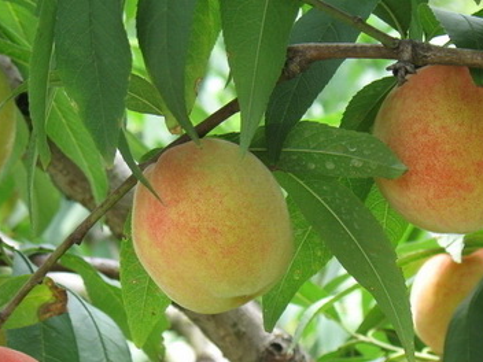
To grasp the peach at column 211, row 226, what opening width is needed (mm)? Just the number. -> 63
